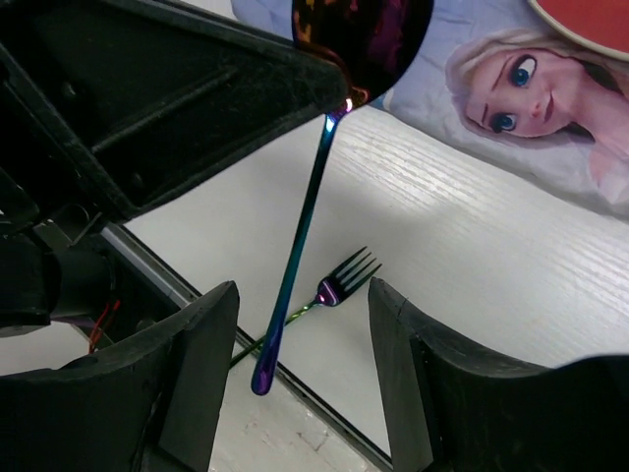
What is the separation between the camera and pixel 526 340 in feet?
0.813

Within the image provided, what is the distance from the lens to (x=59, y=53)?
0.107 meters

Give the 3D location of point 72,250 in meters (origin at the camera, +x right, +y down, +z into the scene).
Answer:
(-0.220, 0.010, 0.346)

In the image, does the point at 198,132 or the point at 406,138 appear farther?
the point at 406,138

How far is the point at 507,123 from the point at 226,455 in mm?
331

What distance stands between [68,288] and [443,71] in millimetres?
339

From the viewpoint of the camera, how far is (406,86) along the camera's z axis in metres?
0.276

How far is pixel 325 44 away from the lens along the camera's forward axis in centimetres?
12.0

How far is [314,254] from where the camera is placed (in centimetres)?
30.8

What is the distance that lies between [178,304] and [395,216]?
208 mm

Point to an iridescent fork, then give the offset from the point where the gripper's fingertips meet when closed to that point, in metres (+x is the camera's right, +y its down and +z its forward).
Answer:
[344,280], offset (0.026, 0.012, 0.144)

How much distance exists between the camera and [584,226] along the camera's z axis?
0.789 feet

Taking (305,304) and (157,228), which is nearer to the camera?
(305,304)

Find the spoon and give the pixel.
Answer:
(303, 221)

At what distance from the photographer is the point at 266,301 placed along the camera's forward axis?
32.1cm

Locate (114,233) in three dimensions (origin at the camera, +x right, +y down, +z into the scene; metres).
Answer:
(-0.203, -0.006, 0.389)

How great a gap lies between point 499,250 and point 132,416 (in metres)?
0.247

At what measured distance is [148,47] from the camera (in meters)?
0.110
